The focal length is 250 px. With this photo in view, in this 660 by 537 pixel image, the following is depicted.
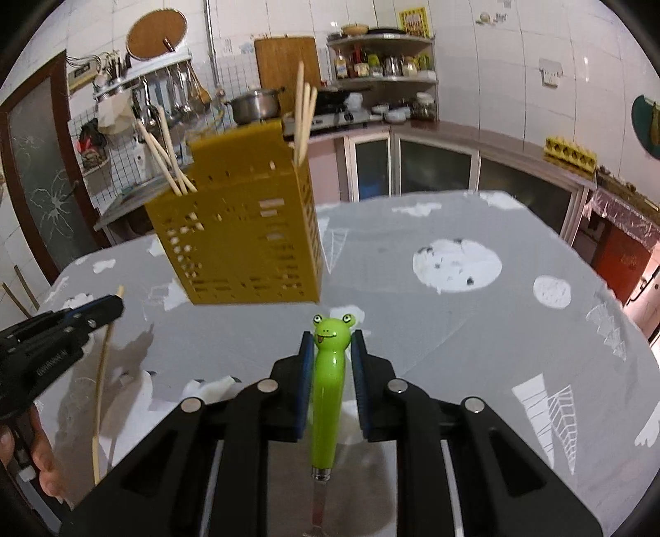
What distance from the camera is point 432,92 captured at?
1379mm

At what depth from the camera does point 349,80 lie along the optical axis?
1386mm

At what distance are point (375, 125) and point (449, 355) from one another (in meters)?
1.386

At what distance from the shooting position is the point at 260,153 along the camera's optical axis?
0.233m

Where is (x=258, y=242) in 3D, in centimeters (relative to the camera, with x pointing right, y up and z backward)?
(-6.2, 2.5, -21.1)

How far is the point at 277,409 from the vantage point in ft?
0.220

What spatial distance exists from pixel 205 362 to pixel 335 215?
0.878 feet

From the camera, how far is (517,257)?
26.2 cm

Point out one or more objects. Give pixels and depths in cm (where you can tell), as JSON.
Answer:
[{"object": "corner shelf", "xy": [383, 62], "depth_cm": 128.7}, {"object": "egg tray", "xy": [571, 154]}, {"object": "wooden cutting board", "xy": [286, 62], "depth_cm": 120.9}, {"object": "steel pot", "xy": [253, 105], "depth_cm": 98.2}]

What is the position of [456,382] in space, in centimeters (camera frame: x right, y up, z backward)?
(9.5, -8.4, -16.3)

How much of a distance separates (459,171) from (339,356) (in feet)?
4.054

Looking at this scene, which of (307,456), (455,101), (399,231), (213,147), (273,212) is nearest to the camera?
(307,456)

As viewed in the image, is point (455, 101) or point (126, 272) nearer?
point (126, 272)

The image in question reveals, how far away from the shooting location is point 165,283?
0.295 metres

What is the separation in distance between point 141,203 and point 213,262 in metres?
0.841

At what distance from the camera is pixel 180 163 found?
1.144 meters

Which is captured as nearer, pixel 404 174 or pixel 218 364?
pixel 218 364

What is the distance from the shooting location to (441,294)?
0.234 m
